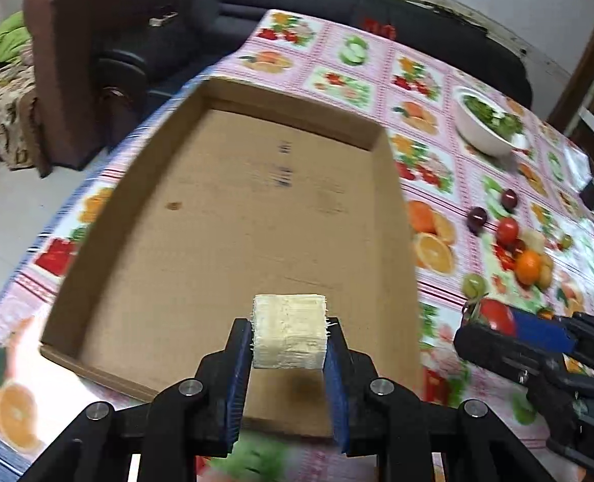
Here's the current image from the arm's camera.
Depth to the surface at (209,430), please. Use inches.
About 2.7in.
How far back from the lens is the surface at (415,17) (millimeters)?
Close to 1142mm.
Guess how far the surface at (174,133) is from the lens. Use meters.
Estimated at 0.256m.
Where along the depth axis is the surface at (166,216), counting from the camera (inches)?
It's 8.7in away.
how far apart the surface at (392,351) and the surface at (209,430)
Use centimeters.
Estimated: 15.0cm.
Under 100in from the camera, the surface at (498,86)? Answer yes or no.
Yes.
